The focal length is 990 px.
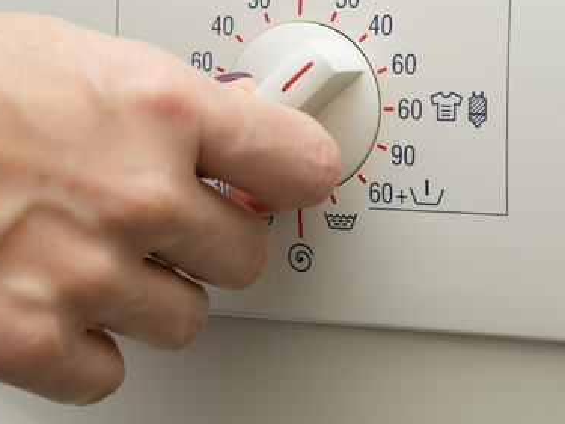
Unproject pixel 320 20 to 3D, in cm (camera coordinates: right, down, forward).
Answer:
(1, -6, 33)

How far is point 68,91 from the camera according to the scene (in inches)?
10.8

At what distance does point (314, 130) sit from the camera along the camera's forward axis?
30cm

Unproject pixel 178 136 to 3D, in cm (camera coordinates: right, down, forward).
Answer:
(-3, -2, 28)

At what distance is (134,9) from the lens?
0.35 meters

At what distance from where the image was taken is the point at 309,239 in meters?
0.34

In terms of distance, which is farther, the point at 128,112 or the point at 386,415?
the point at 386,415

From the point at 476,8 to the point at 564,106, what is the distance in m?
0.04

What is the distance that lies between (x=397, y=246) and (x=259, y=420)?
0.27 ft

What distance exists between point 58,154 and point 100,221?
0.02m

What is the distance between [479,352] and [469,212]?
0.15 ft

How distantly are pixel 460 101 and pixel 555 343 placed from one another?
0.27 ft

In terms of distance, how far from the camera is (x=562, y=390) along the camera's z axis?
1.06ft

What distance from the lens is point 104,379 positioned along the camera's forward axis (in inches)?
12.1

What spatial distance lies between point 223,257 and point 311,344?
6cm

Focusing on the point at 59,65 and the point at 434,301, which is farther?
the point at 434,301

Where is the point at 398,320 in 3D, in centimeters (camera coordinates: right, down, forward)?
(4, 4, 33)

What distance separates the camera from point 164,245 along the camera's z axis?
0.97 ft

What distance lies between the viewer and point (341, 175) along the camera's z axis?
33 centimetres

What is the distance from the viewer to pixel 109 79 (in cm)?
28

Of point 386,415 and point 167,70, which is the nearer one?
point 167,70
